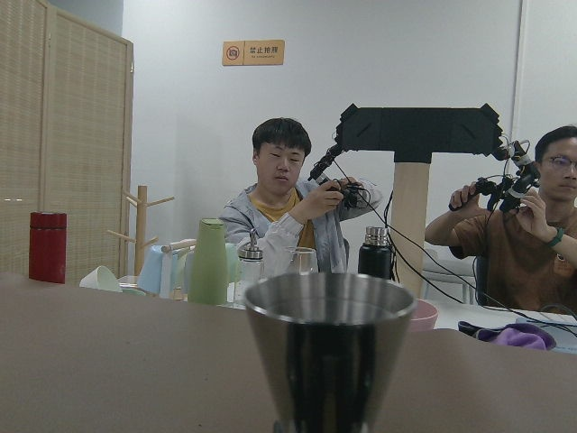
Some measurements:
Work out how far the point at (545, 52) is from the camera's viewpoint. Close to 2.22 metres.
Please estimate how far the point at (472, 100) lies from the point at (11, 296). 2.35 metres or so.
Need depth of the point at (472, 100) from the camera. About 2.33 metres from the camera.
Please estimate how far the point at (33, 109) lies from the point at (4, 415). Approximately 1.47 metres.
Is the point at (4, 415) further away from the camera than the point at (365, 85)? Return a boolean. False
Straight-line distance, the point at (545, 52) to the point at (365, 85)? Around 0.95 metres.
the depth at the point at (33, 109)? Looks like 1.51 metres.
